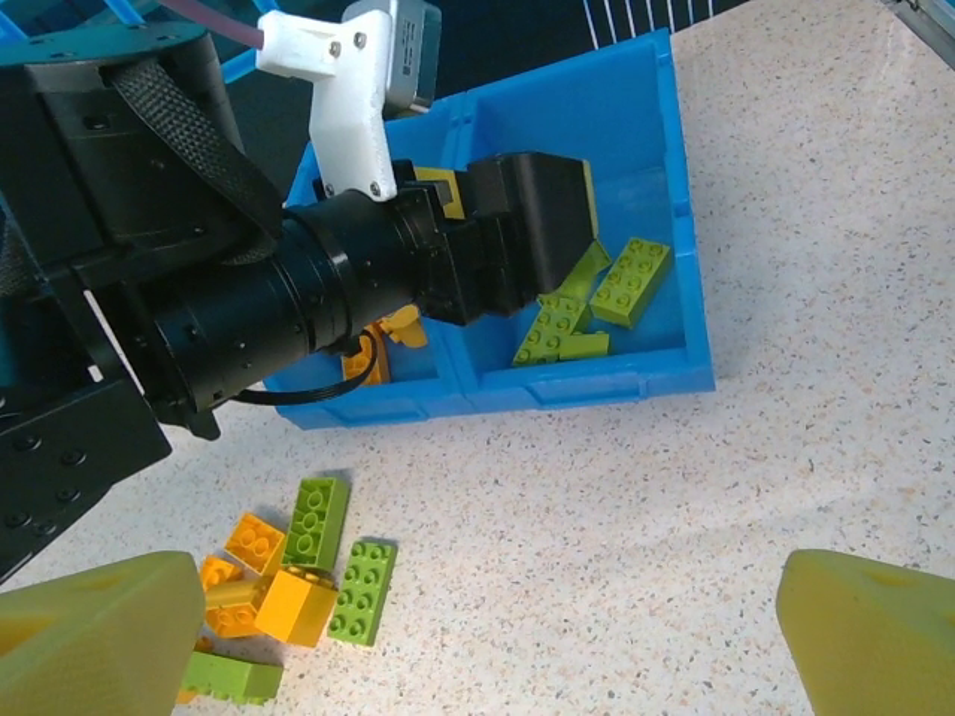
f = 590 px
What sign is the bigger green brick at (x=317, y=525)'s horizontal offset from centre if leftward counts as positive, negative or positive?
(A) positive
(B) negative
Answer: A
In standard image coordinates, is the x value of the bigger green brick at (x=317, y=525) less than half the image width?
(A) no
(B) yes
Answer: B
